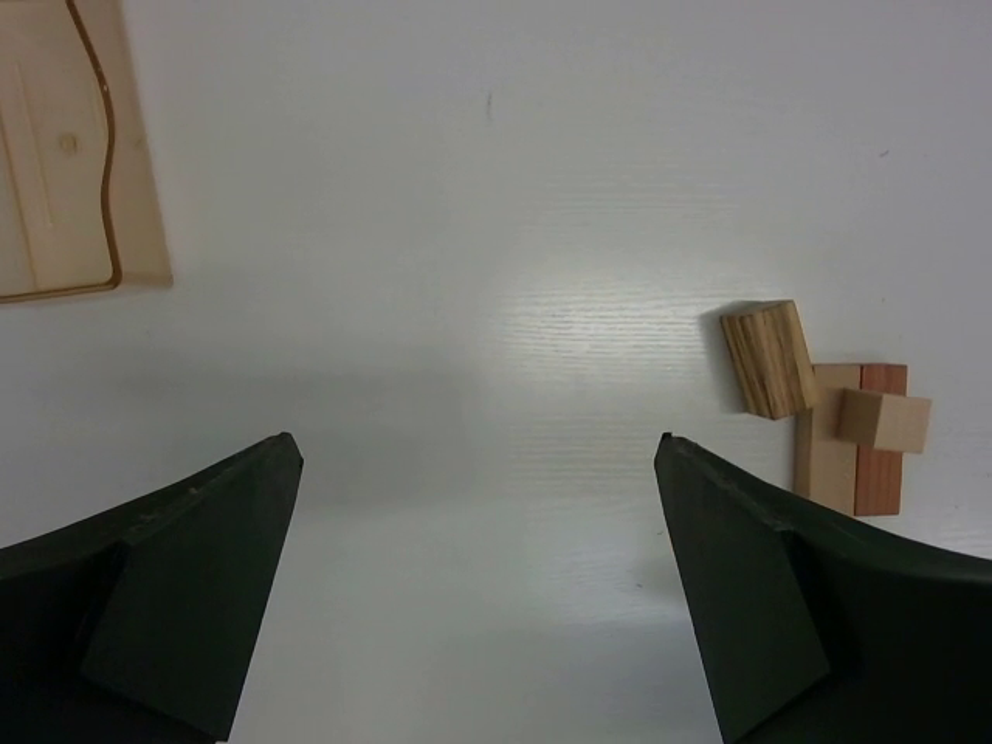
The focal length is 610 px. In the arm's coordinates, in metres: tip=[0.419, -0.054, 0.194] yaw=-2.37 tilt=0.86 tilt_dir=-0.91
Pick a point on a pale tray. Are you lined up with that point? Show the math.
Pale tray: at (140, 140)
Where the gripper would land, going straight down: (446, 401)
Error right in the picture ≈ -0.150 m
Error up in the picture ≈ 0.133 m
Picture right, in the arm's axes = (cos(yaw), sin(yaw)) = (cos(-2.37), sin(-2.37)) = (-0.717, -0.697)
Picture up, in the arm's axes = (-sin(yaw), cos(yaw)) = (0.697, -0.717)
Move = error right × picture right + error up × picture up = -0.150 × (-0.717, -0.697) + 0.133 × (0.697, -0.717) = (0.200, 0.009) m
Goal = tip + move = (0.419, -0.054) + (0.200, 0.009) = (0.619, -0.045) m
Length of the move = √(0.200² + 0.009²) = 0.200 m
Lined up (within 0.02 m)? 0.200 ≥ 0.02, so no
